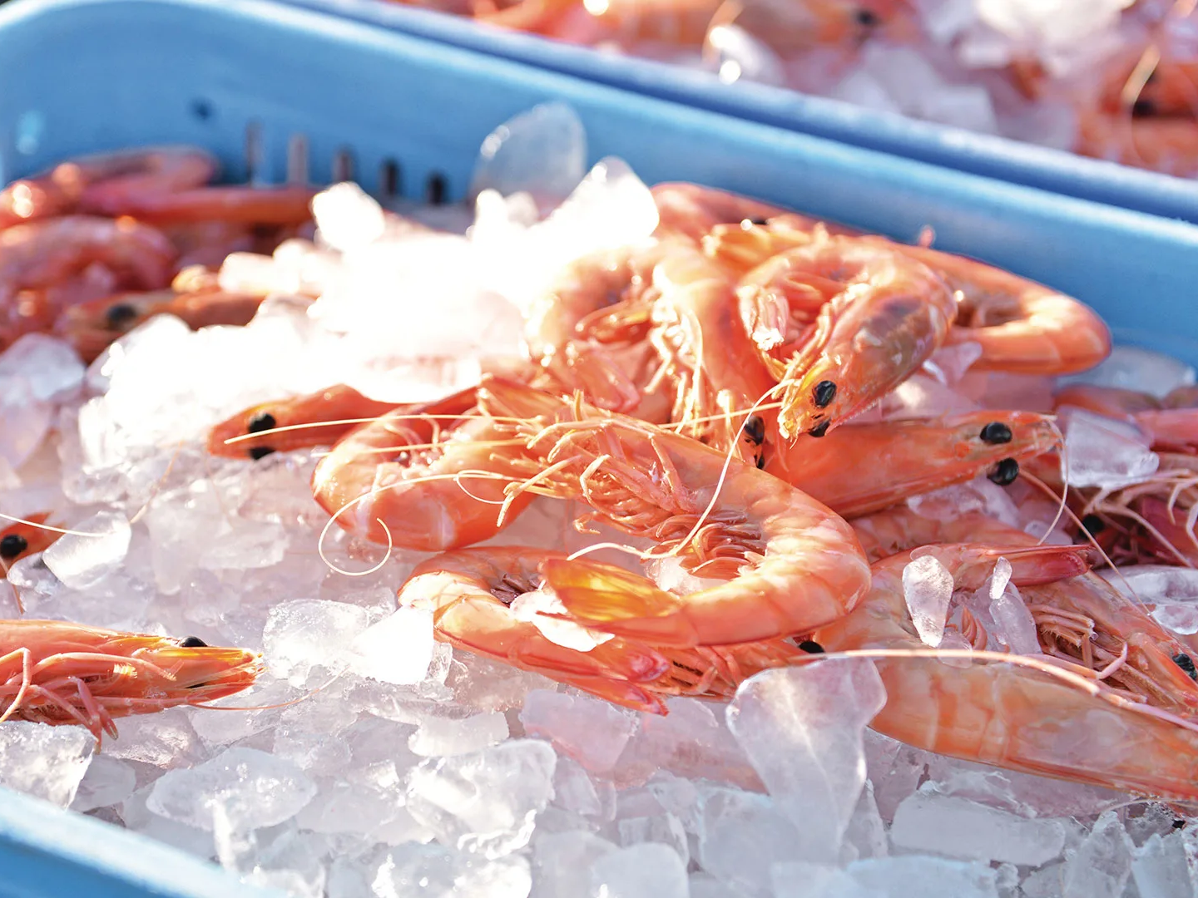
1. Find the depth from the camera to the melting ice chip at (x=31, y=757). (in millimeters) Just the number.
420
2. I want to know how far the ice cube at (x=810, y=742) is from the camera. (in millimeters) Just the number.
412
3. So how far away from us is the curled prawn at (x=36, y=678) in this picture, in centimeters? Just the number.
44.8
